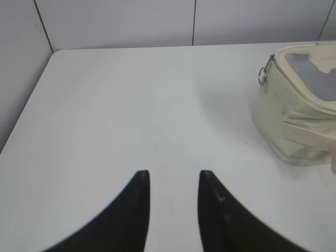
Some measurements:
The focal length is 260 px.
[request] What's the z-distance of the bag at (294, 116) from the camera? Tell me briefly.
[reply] 38.6 centimeters from the camera.
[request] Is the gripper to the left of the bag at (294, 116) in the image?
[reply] yes
